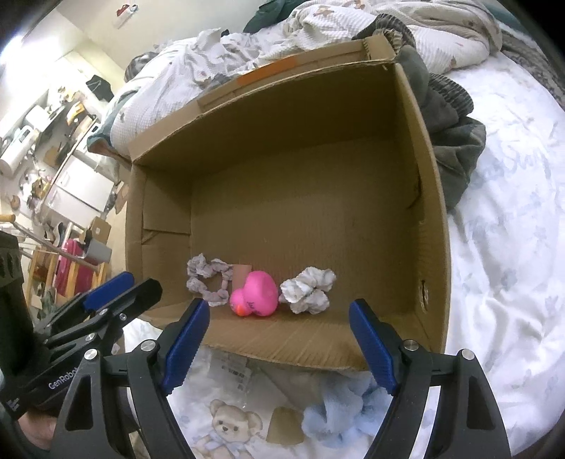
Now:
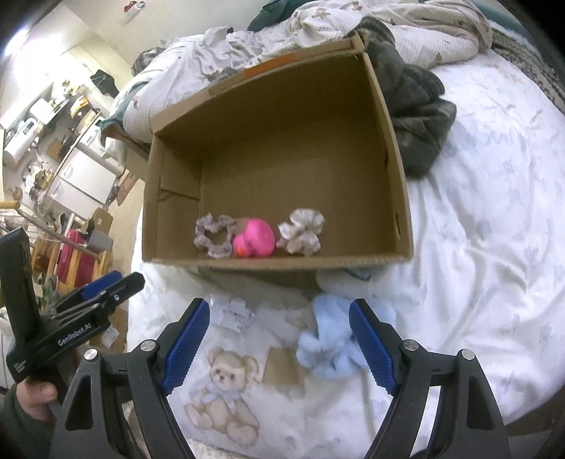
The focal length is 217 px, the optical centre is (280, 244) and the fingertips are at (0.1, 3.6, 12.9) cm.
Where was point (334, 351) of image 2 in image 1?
[342, 430]
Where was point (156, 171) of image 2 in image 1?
[137, 208]
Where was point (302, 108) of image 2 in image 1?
[309, 129]
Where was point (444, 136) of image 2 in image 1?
[474, 166]
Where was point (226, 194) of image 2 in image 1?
[220, 230]
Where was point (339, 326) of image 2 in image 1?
[349, 410]
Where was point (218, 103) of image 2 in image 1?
[208, 120]
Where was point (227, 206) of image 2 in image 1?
[222, 245]
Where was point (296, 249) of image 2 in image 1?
[302, 310]
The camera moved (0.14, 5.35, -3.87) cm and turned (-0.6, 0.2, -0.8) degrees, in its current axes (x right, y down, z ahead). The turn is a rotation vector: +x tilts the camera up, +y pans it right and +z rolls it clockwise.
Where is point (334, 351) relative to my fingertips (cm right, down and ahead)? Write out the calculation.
Match in image 1: (342, 430)
Lens distortion: too large to triangulate
Estimated depth: about 15.4 cm
Right of the camera: about 4.3 cm
Down from the camera: about 8.4 cm
Offset = (right, down, depth) - fingertips = (4.3, 8.4, 15.4) - (0.1, 3.6, 12.9) = (4.2, 4.8, 2.5) cm
If I closed now, would that point be between the fingertips? no
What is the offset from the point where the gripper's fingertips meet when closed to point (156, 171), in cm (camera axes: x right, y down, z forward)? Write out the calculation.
Match in image 1: (137, 208)
Lens distortion: too large to triangulate
Estimated depth: about 25.1 cm
Right of the camera: about -17.1 cm
Down from the camera: about -10.1 cm
Offset = (right, down, depth) - fingertips = (-17.1, -10.1, 25.1) - (0.1, 3.6, 12.9) = (-17.2, -13.7, 12.2) cm
If I closed now, would that point be between the fingertips? no
